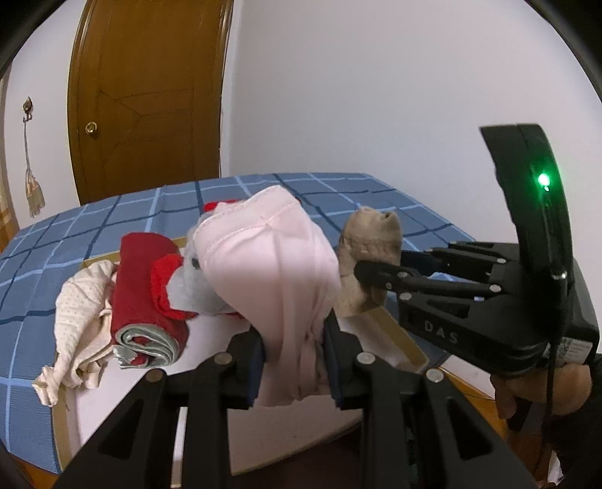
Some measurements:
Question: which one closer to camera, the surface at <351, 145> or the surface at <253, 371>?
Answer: The surface at <253, 371>.

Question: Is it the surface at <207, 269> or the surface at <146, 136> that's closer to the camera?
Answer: The surface at <207, 269>.

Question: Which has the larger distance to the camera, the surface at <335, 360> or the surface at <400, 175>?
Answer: The surface at <400, 175>.

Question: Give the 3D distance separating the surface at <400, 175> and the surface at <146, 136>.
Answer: ~1045 mm.

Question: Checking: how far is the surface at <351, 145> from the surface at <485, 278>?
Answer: ~646 mm.

